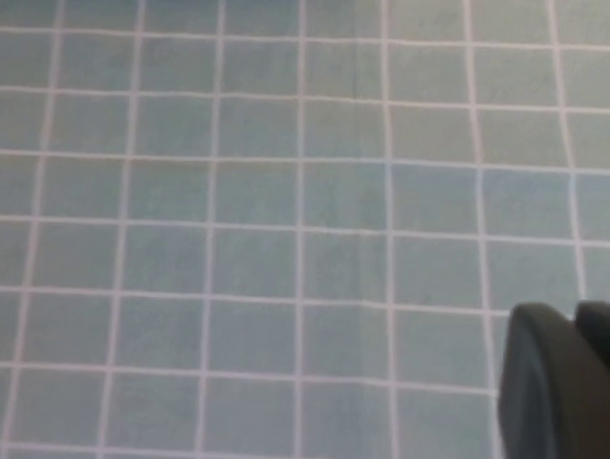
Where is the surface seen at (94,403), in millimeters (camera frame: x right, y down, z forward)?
(-107, 88, 400)

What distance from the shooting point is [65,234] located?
1.406 ft

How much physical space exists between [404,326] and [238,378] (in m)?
0.090

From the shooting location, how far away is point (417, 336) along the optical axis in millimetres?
411

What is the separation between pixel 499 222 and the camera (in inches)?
16.96

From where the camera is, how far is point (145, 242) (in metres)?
0.427

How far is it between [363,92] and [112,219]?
0.159m

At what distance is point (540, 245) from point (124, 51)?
0.854 ft

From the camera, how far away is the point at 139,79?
1.508 ft

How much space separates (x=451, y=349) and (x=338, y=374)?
0.192ft

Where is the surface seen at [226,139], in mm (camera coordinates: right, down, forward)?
(-44, -51, 447)

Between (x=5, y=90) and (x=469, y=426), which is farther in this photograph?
(x=5, y=90)

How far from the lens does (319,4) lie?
0.476 meters

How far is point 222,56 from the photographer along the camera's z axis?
0.464 meters

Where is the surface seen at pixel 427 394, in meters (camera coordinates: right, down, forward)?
(0.061, 0.082, 0.401)

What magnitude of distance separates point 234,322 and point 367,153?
0.120m

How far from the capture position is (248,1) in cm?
47.7

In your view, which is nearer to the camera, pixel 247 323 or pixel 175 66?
pixel 247 323

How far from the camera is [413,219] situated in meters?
0.431

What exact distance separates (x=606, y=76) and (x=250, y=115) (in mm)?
204
